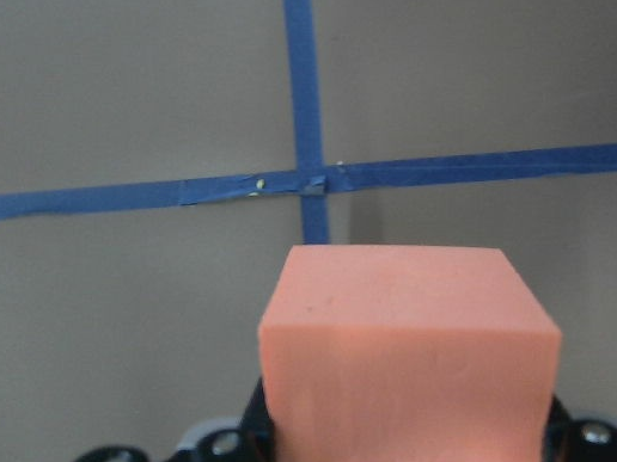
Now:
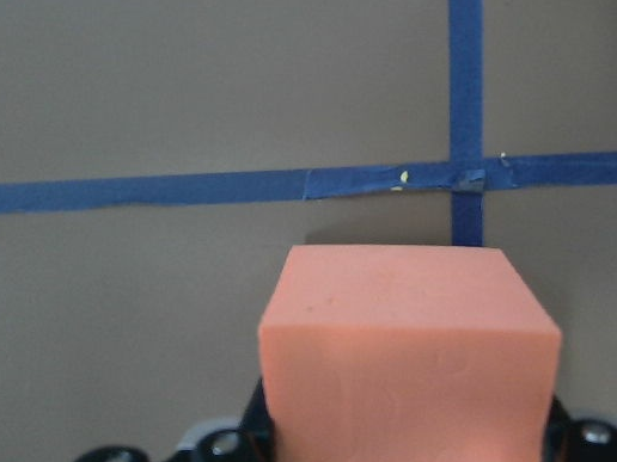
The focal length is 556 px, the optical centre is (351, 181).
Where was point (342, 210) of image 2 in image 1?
[211, 214]
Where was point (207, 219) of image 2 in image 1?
[101, 224]
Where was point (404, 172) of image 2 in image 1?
[260, 180]
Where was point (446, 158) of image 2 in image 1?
[294, 167]
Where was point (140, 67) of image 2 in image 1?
[40, 100]
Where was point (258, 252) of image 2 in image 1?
[145, 251]
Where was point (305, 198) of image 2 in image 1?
[180, 205]
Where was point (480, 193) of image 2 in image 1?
[322, 196]
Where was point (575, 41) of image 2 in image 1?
[392, 67]
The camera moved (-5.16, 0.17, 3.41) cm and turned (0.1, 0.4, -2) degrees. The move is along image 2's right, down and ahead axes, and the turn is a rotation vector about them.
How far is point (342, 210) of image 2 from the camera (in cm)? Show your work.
Match in image 1: (211, 214)
Lens distortion: small
Corrected for the turn = (211, 214) rotated by (-0.1, -0.4, 2) degrees = (206, 210)
Shift in x = 206 - 342 = -136 px
Pixels from centre = 206 - 351 = -145 px
Depth = (focal length * move right - pixels from centre * move ahead) / shift = (556 * (-5.16) - (-145) * 3.41) / (-136) = (-2868.96 - (-494.45)) / (-136) = -2374.51 / (-136) = 17.5 cm
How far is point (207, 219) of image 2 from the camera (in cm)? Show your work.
Match in image 1: (101, 224)
Lens distortion: small
Corrected for the turn = (101, 224) rotated by (-0.1, -0.4, 2) degrees = (95, 216)
Shift in x = 95 - 207 = -112 px
Pixels from centre = 95 - 351 = -256 px
Depth = (focal length * move right - pixels from centre * move ahead) / shift = (556 * (-5.16) - (-256) * 3.41) / (-112) = (-2868.96 - (-872.96)) / (-112) = -1996 / (-112) = 17.8 cm
